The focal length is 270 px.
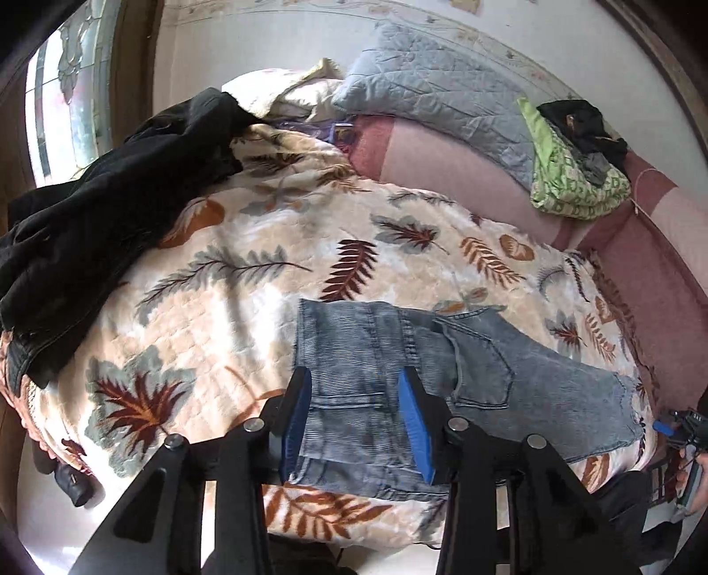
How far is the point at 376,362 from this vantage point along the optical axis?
0.233m

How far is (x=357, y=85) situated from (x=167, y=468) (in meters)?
0.740

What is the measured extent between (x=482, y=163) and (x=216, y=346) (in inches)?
29.83

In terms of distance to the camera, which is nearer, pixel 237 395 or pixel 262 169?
pixel 237 395

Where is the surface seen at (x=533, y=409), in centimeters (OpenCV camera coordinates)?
(23.3, 13.6, 27.2)

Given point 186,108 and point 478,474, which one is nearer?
point 478,474

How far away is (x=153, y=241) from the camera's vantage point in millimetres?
308

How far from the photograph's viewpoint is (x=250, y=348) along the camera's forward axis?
25.3 cm

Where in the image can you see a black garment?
(102, 212)

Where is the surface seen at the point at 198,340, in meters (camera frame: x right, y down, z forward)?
(-0.157, 0.037, 0.243)

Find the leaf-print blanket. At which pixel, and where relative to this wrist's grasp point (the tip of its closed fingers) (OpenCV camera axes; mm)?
(248, 283), offset (-126, -59, 182)

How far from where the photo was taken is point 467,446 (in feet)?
0.210

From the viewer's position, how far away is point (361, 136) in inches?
24.28

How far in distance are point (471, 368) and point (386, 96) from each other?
0.640 m

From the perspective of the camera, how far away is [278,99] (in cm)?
52.4

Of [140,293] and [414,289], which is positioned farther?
[414,289]

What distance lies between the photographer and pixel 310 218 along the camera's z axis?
41.6 cm

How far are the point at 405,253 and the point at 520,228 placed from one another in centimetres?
53.9

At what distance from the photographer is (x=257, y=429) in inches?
2.79
